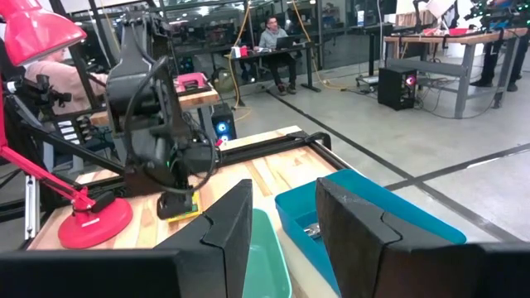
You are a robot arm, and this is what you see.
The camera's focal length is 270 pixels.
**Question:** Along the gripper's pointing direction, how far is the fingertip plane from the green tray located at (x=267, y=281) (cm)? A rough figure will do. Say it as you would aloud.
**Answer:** Twenty-two centimetres.

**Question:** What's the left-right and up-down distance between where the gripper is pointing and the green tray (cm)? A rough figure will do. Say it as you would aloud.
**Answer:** Zero centimetres left, then twenty-eight centimetres down.

